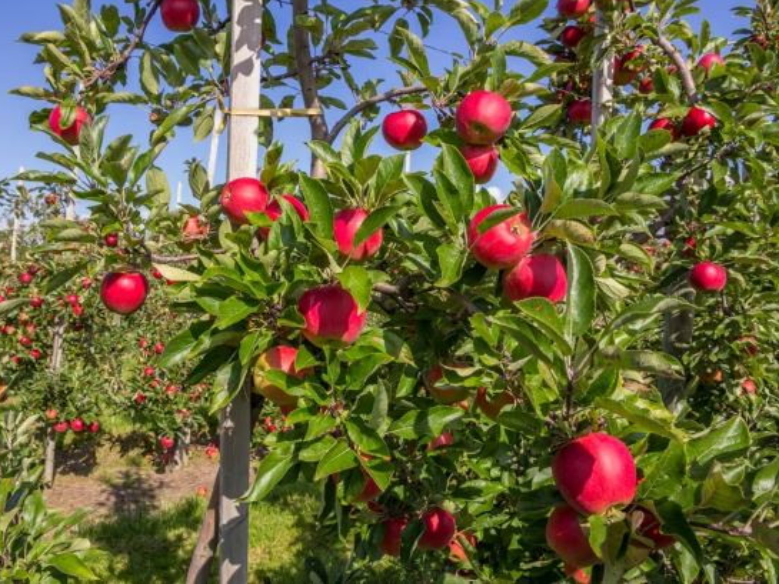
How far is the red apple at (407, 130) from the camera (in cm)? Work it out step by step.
Endpoints: (381, 130), (427, 130)
True span ≈ 12.2 cm
Span in the image = 427 − 381 = 46 px
Focal length ≈ 590 px
Depth = focal length × true span / span in the image = 590 × 12.2 / 46 = 156.5 cm
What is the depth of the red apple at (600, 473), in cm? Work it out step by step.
Endpoints: (553, 473), (637, 473)
True span ≈ 11.5 cm
Span in the image = 637 − 553 = 84 px
Depth = focal length × true span / span in the image = 590 × 11.5 / 84 = 80.8 cm
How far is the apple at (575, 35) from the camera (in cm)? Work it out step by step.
Endpoints: (582, 27), (564, 46)
True span ≈ 12.1 cm
Span in the image = √((582 − 564)² + (46 − 27)²) = 26 px
Depth = focal length × true span / span in the image = 590 × 12.1 / 26 = 274.6 cm
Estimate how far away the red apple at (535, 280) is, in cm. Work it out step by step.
Endpoints: (503, 280), (567, 280)
True span ≈ 11.2 cm
Span in the image = 567 − 503 = 64 px
Depth = focal length × true span / span in the image = 590 × 11.2 / 64 = 103.2 cm
